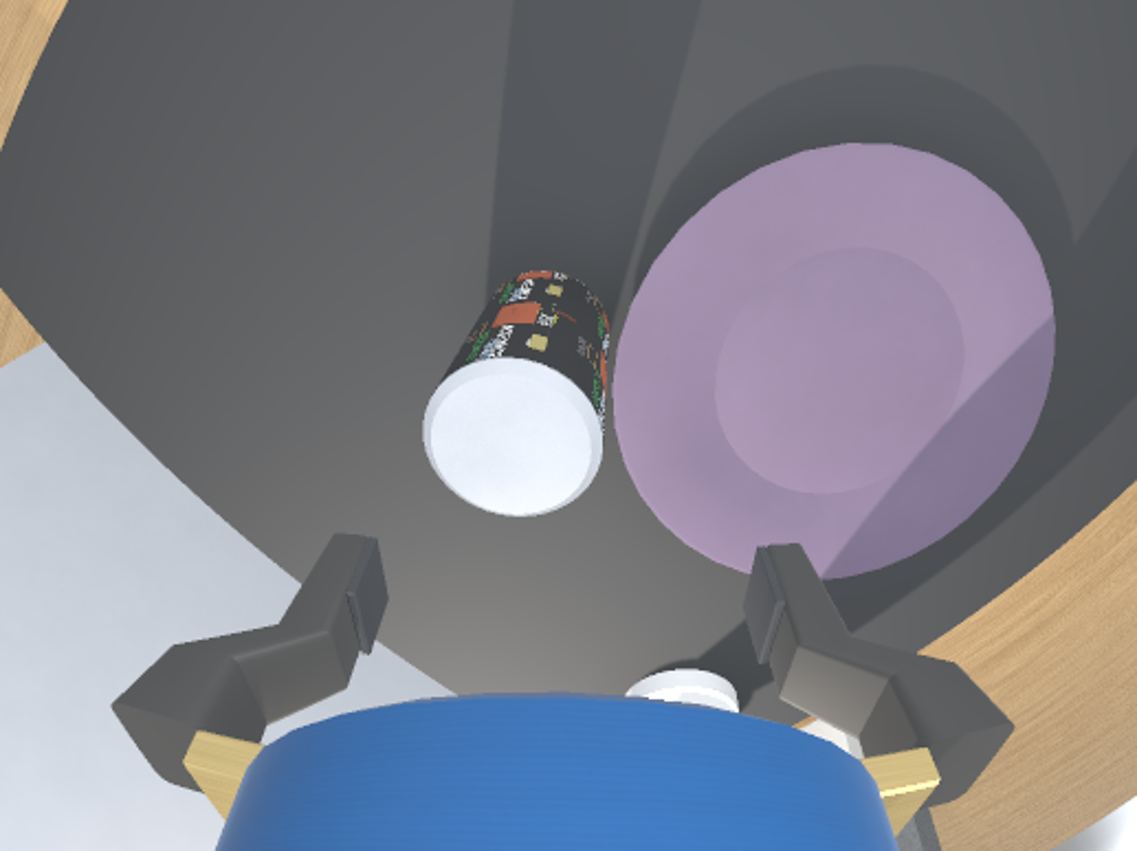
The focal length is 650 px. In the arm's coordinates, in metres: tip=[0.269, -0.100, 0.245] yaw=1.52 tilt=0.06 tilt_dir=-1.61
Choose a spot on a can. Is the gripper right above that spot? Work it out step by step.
Can: pixel (524, 399)
Where the gripper would land: (601, 253)
Gap right in the picture ≈ -0.022 m
Gap up in the picture ≈ -0.022 m
Picture right, in the arm's axes = (cos(yaw), sin(yaw)) = (cos(1.52), sin(1.52)) = (0.051, 0.999)
Picture up, in the arm's axes = (-sin(yaw), cos(yaw)) = (-0.999, 0.051)
Move = gap right × picture right + gap up × picture up = -0.022 × (0.051, 0.999) + (-0.022) × (-0.999, 0.051) = (0.021, -0.023) m
New position = tip + move = (0.269, -0.100) + (0.021, -0.023) = (0.290, -0.123) m
Distance to move = √(0.021² + (-0.023)²) = 0.031 m
Lined up (within 0.02 m)? 0.031 ≥ 0.02, so no
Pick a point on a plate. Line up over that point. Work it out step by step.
Plate: pixel (834, 359)
Where the gripper would land: (601, 253)
Gap right in the picture ≈ 0.129 m
Gap up in the picture ≈ -0.049 m
Picture right, in the arm's axes = (cos(yaw), sin(yaw)) = (cos(1.52), sin(1.52)) = (0.051, 0.999)
Picture up, in the arm's axes = (-sin(yaw), cos(yaw)) = (-0.999, 0.051)
Move = gap right × picture right + gap up × picture up = 0.129 × (0.051, 0.999) + (-0.049) × (-0.999, 0.051) = (0.056, 0.126) m
New position = tip + move = (0.269, -0.100) + (0.056, 0.126) = (0.325, 0.026) m
Distance to move = √(0.056² + 0.126²) = 0.138 m
Lined up before moving (within 0.02 m)? 0.138 ≥ 0.02, so no
